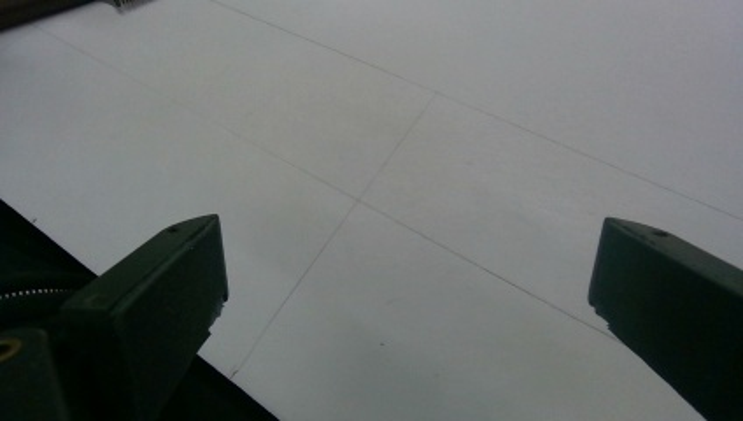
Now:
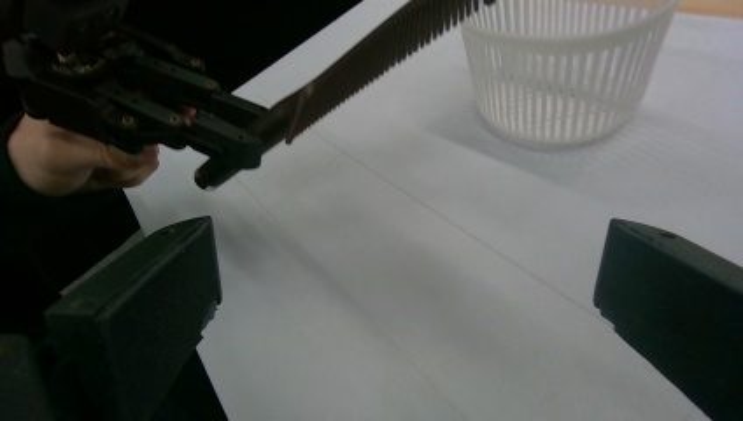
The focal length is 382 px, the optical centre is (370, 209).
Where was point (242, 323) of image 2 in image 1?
[18, 128]
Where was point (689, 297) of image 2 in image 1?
on the gripper
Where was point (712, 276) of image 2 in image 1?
on the gripper
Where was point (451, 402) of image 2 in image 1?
[253, 142]
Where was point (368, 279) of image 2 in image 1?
[167, 69]
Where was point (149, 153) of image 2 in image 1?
moved
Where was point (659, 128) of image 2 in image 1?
out of view
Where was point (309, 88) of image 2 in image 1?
out of view
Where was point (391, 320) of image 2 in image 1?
[194, 96]
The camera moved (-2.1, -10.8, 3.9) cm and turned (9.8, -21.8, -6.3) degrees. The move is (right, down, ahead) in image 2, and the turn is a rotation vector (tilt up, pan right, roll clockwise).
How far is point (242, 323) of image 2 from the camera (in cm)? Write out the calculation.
Same point in image 1: (18, 128)
Lens distortion: small
Without the rotation = (18, 128) rotated by (-9.8, 21.8, 6.3) degrees = (234, 182)
Shift in y = 182 - 323 = -141 px
Pixels from centre = 182 - 209 = -27 px
Depth = (focal length * move down - pixels from centre * move ahead) / shift = (382 * (-10.8) - (-27) * 3.9) / (-141) = (-4125.6 - (-105.3)) / (-141) = -4020.3 / (-141) = 28.5 cm
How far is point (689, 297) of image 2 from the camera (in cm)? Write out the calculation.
Same point in image 1: it moves with the camera, so can't triangulate
Estimated depth ≈ 7.0 cm
